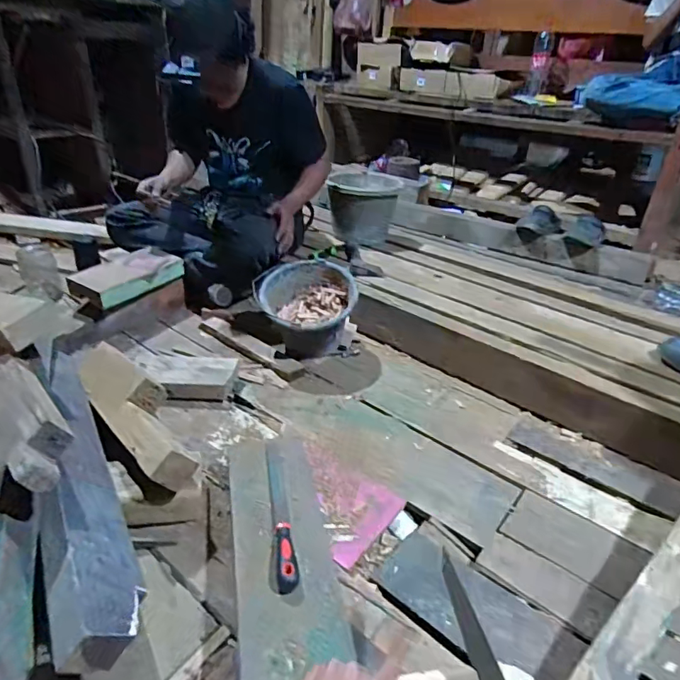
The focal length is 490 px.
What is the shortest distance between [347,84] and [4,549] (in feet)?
8.153

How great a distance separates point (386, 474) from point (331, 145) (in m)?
2.012

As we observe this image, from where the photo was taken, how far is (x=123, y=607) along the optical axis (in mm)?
576

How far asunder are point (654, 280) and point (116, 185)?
2.098 metres

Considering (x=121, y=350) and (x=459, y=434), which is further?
(x=121, y=350)

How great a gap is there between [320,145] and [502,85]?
3.561 ft

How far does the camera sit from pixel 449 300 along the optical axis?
1.416 metres

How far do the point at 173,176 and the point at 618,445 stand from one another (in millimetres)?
1381

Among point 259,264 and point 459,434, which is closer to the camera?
point 459,434

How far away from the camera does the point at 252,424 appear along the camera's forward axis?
1.091m

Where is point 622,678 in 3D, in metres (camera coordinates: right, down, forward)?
(0.345, 0.413, 0.600)

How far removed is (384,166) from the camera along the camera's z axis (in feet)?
8.394

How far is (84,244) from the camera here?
4.996 feet

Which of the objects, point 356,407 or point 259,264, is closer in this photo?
point 356,407

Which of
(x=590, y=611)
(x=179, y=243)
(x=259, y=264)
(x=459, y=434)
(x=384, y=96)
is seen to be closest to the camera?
(x=590, y=611)

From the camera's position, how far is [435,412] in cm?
116.2

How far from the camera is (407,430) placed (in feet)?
3.657

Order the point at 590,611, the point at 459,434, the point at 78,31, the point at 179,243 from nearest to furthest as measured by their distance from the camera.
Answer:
the point at 590,611 → the point at 459,434 → the point at 179,243 → the point at 78,31

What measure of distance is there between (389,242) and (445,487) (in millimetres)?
995

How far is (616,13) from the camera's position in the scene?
1994 mm

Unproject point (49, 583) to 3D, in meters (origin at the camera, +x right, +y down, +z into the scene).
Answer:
(-0.346, 0.290, 0.585)

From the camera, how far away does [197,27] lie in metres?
1.149

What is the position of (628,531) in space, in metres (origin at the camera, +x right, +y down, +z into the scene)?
(0.522, 0.346, 0.889)
